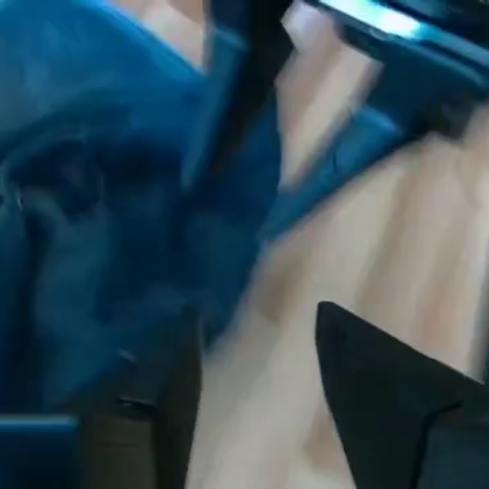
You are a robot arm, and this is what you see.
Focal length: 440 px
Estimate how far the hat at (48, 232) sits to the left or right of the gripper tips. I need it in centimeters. left by 9.5 centimeters
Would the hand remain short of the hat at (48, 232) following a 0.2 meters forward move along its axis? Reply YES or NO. NO
